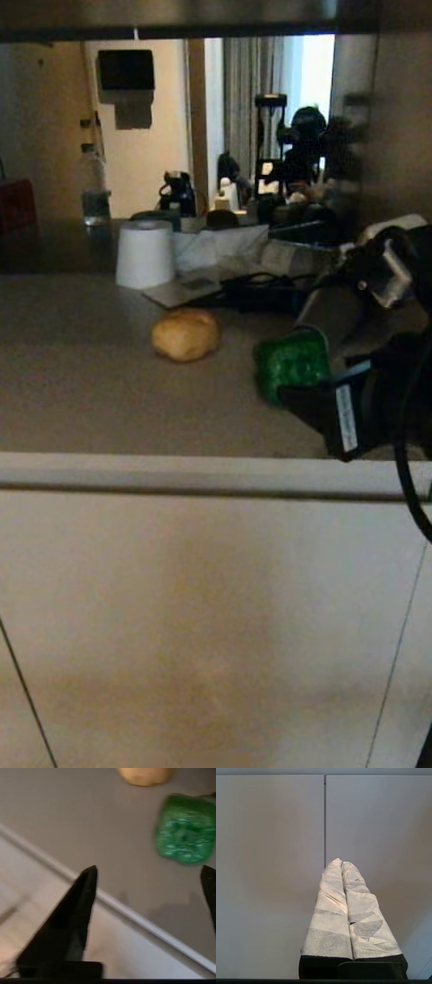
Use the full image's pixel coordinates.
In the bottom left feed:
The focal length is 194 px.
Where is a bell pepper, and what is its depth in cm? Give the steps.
Location: (187, 829)
Edge pixels: (179, 863), (197, 797)
Apparent size = √((197 − 179)² + (863 − 797)²) = 68 px
Physical size ≈ 7.9 cm
Distance from the camera = focal length × physical size / apparent size = 194 × 7.9 / 68 = 22.5 cm
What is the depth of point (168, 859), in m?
0.24
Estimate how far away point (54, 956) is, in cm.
6.1
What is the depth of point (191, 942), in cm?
18.0
